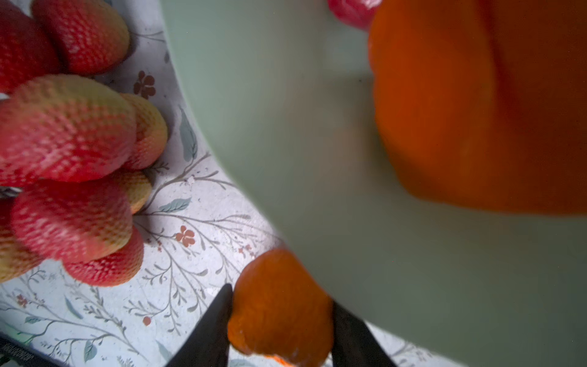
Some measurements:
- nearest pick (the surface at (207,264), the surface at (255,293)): the surface at (255,293)
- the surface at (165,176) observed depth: 14.0 cm
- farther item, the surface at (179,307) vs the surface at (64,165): the surface at (179,307)
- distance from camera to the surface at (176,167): 13.6 cm
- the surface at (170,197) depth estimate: 14.2 cm
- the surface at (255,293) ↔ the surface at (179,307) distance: 12.4 cm
